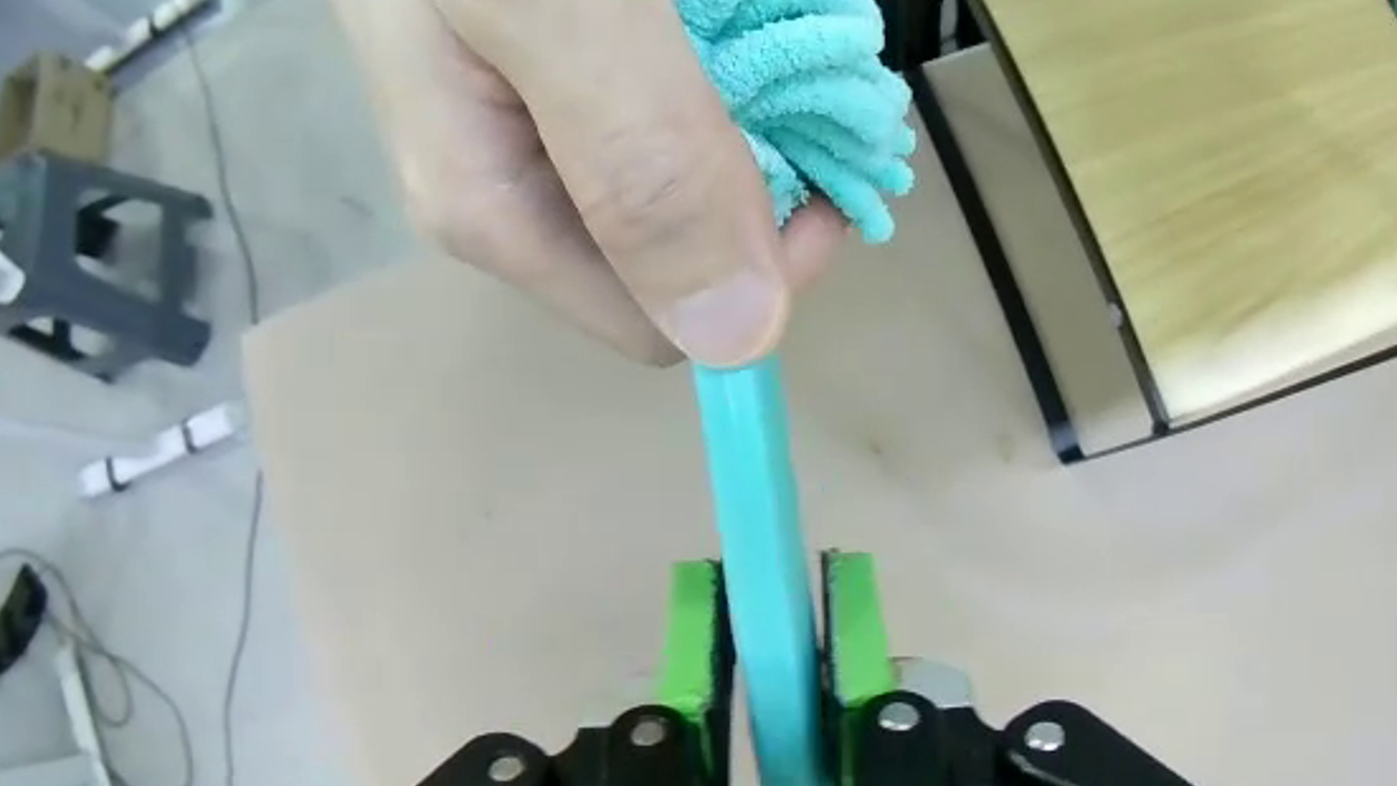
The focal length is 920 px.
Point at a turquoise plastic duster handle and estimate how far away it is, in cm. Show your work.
Position in the image: (744, 455)
Edges: (736, 648), (814, 636)
Size in pixels = √((814 − 736)² + (648 − 636)²) = 79 px
Actual size ≈ 1.1 cm
Distance = focal length × actual size ÷ size in pixels = 920 × 1.1 ÷ 79 = 12.8 cm
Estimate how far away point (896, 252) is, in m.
0.427
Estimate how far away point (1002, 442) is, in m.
0.402
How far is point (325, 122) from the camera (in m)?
1.611
